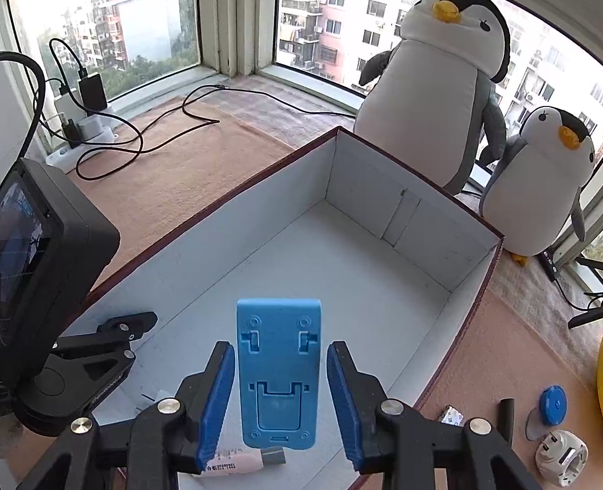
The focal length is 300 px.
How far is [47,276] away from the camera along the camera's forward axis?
73mm

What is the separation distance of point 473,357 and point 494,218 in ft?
0.630

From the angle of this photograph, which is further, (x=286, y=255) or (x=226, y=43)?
(x=226, y=43)

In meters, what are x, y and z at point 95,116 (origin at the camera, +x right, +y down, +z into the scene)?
(-0.316, -0.213, 0.359)

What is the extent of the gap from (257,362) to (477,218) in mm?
220

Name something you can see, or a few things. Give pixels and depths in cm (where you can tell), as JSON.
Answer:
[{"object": "blue plastic phone stand", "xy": [278, 372], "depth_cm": 11.5}, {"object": "open box", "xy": [419, 207], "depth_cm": 27.1}, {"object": "white plug", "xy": [562, 457]}, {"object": "blue disc", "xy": [553, 406]}, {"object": "black cylinder", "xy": [507, 416], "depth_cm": 20.9}]

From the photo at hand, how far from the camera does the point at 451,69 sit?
27.1cm

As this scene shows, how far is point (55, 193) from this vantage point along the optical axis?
91 millimetres

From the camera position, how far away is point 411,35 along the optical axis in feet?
0.922

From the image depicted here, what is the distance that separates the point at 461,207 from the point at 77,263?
26.9cm

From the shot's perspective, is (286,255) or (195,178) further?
(195,178)

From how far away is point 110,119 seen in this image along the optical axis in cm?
39.8

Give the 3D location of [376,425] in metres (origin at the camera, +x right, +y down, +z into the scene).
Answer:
(0.022, 0.051, 0.072)

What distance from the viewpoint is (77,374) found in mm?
110

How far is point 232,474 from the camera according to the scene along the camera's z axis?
0.176m

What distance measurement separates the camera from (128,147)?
397 mm

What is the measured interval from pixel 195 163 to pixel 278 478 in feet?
1.238

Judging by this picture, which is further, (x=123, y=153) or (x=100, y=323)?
(x=123, y=153)
